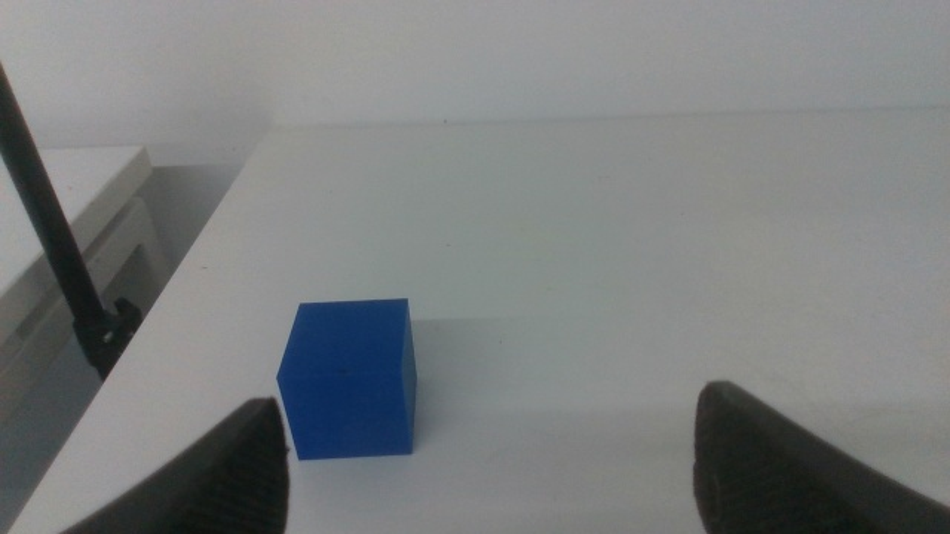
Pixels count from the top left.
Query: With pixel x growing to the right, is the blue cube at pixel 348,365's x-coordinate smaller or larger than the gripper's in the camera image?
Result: smaller
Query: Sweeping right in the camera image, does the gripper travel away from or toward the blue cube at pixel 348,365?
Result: away from
